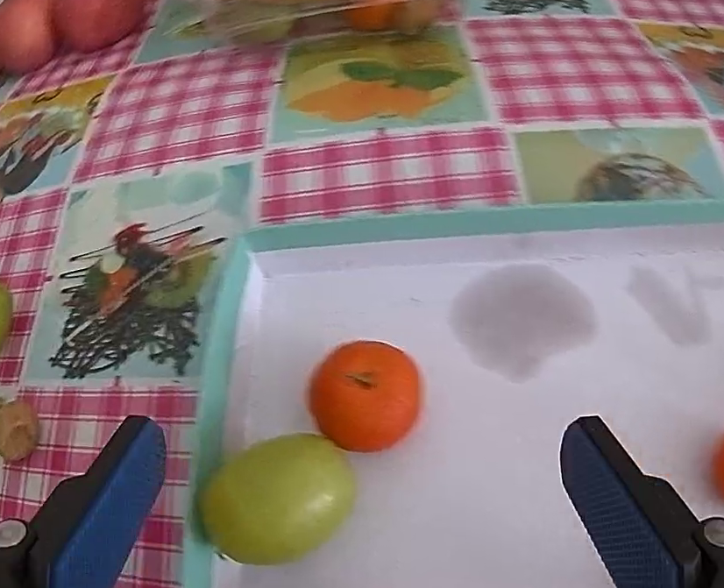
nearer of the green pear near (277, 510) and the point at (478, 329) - the green pear near (277, 510)
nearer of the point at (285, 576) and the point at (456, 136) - the point at (285, 576)
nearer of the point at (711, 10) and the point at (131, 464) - the point at (131, 464)
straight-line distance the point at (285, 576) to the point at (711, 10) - 46.5 centimeters
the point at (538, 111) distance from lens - 25.9 centimeters
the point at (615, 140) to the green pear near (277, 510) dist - 23.0 centimeters
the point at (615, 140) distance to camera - 24.4 centimeters
